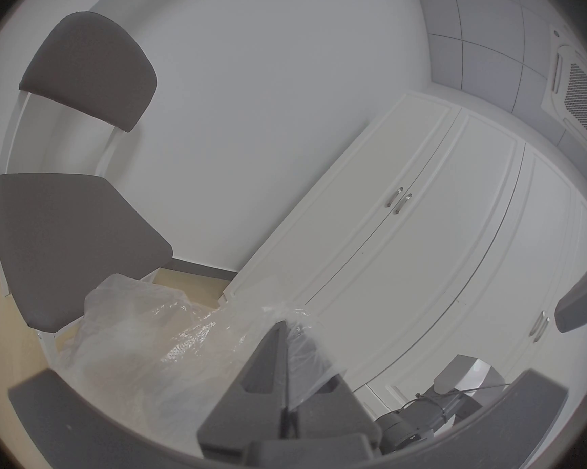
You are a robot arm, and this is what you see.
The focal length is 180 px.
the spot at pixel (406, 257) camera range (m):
0.584
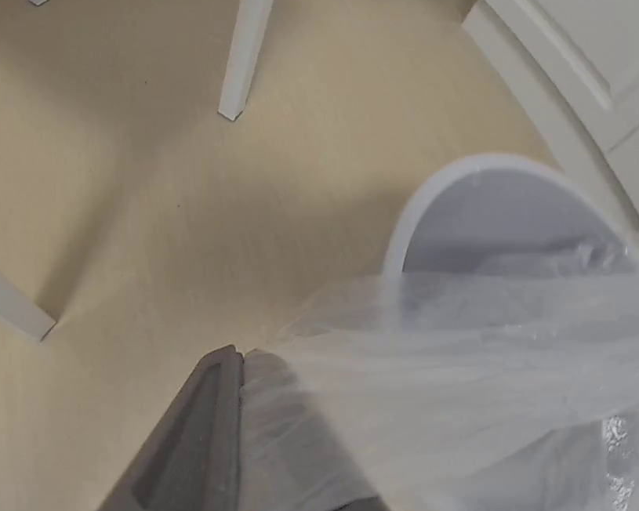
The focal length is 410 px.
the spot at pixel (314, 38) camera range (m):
0.592
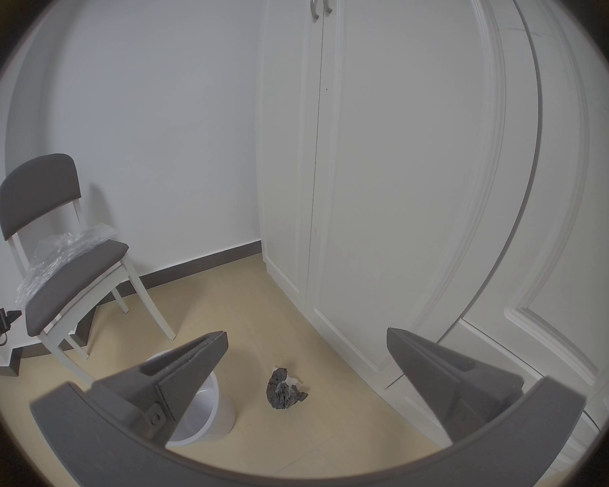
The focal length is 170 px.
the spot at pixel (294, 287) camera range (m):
0.693
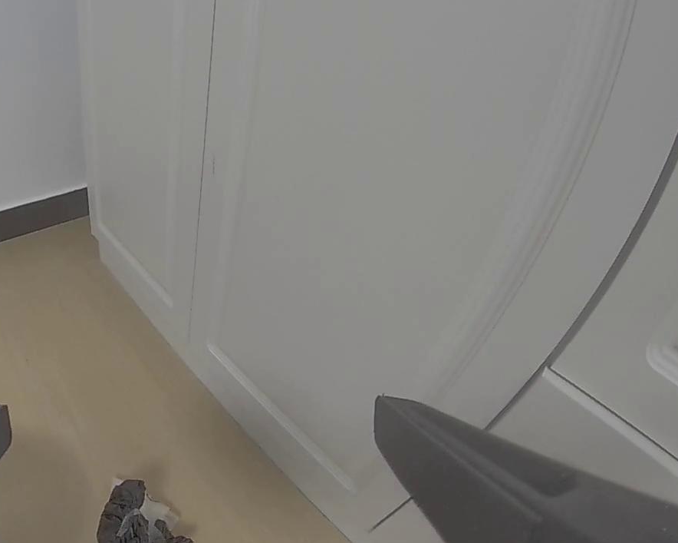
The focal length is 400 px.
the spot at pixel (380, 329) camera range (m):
0.385
